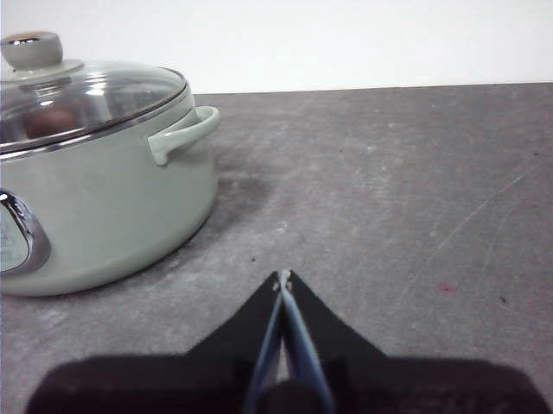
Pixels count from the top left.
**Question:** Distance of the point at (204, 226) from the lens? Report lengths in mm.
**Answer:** 406 mm.

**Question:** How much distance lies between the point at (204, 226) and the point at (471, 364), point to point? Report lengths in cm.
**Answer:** 36.6 cm.

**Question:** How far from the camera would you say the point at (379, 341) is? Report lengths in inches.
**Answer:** 10.2 in.

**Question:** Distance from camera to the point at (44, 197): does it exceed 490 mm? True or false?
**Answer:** False.

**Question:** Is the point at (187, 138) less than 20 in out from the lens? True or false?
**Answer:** True.

